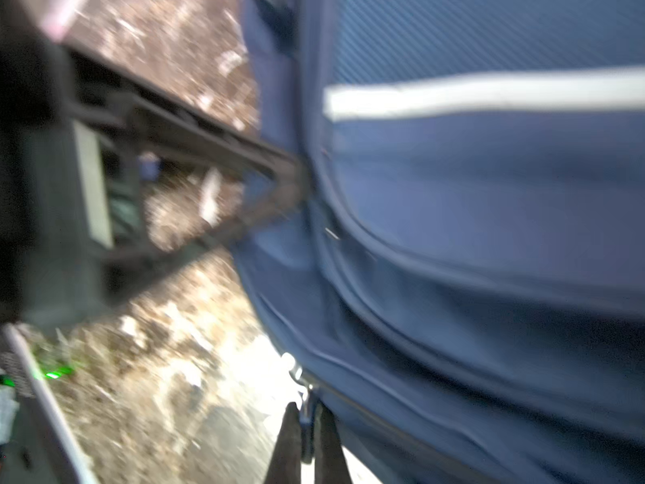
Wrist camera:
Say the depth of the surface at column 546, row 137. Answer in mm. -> About 67 mm.
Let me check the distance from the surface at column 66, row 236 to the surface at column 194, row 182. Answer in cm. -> About 14.6 cm.
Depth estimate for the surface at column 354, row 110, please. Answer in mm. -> About 86 mm.
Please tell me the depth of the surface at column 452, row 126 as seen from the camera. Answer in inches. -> About 2.9 in.
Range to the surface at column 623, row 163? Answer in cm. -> About 6.3 cm.
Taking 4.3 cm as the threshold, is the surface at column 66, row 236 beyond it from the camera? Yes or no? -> Yes.
